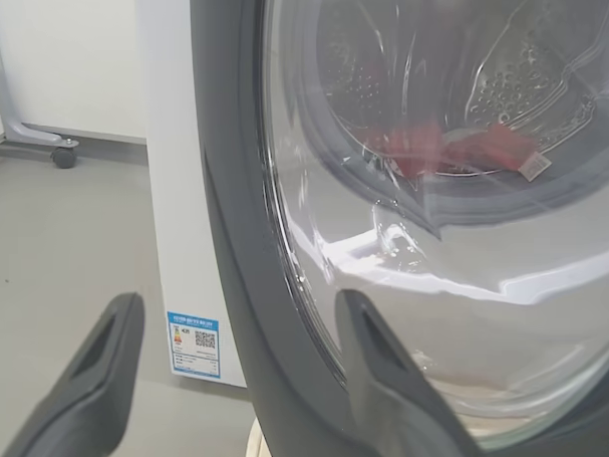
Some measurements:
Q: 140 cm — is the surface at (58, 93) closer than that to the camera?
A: Yes
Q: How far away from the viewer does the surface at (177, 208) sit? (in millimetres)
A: 483
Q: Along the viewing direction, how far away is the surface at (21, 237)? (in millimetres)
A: 839
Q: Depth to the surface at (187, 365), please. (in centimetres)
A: 61.4
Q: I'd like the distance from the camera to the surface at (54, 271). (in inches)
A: 30.4
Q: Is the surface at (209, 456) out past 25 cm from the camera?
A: Yes
